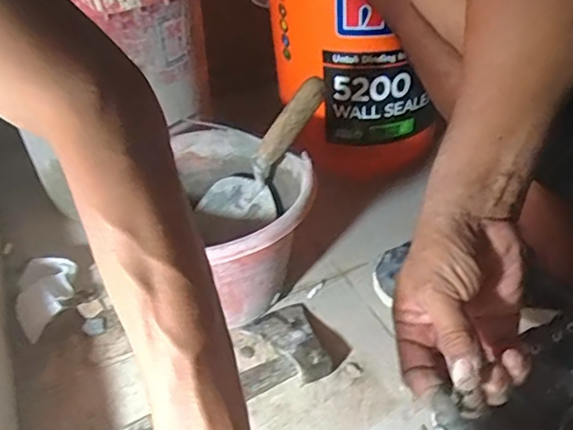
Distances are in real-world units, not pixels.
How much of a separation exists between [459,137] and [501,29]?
78mm

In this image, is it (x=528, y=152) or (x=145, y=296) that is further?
(x=528, y=152)

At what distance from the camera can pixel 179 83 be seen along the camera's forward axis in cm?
73.5

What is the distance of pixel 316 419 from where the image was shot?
1.851 ft

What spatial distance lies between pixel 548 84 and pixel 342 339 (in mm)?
366

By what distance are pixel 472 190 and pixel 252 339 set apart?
0.353 metres

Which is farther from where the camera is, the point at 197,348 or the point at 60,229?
the point at 60,229

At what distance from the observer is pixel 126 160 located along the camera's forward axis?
302 mm

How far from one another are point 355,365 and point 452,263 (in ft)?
0.933

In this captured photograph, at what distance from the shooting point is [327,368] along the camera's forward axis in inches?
23.49

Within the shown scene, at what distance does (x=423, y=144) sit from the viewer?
0.911m

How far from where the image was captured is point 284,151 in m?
0.649

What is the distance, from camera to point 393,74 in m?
0.768

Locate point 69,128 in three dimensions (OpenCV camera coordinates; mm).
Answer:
(-118, -47, 302)

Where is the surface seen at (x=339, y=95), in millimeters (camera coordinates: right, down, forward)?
(77, -174, 800)

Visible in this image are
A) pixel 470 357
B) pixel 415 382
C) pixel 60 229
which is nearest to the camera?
pixel 470 357

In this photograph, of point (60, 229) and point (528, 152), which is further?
point (60, 229)

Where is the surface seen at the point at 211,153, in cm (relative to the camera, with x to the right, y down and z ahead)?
(-9.8, -8.0, 72.3)

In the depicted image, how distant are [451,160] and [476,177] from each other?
2.3cm

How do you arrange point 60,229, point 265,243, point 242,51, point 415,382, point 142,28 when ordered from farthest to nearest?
point 242,51 → point 60,229 → point 142,28 → point 265,243 → point 415,382

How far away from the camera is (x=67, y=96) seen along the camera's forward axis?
304 mm

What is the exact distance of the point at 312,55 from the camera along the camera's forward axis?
2.675 feet

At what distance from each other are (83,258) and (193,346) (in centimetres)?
51.3
